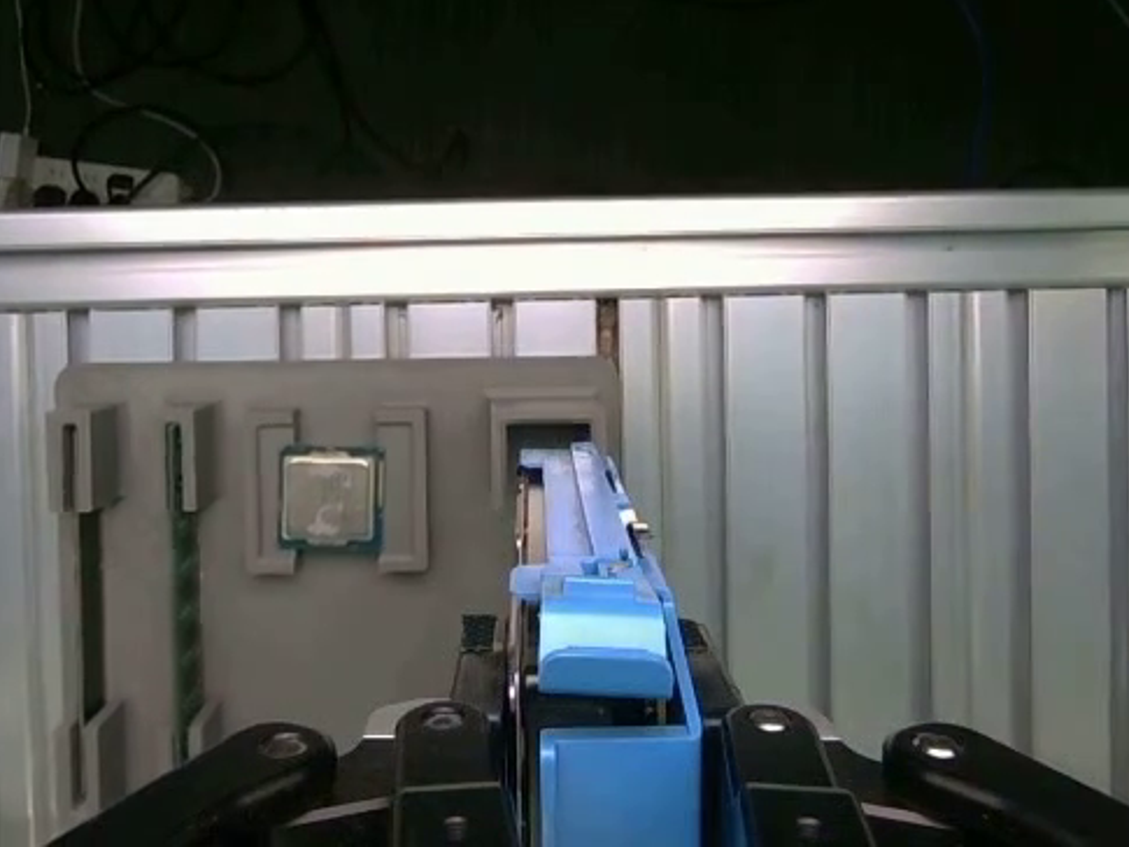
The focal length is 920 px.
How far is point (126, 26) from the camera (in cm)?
116.2
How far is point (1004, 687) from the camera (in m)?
0.35
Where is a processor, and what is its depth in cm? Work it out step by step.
Location: (329, 501)
Endpoints: (280, 500), (380, 500)
Apparent size = 380 - 280 = 100 px
Real size ≈ 3.6 cm
Distance = focal length × real size / apparent size = 920 × 3.6 / 100 = 33.1 cm
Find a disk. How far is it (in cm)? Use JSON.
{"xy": [576, 524], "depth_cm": 18.0}
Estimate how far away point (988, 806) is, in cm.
9.7
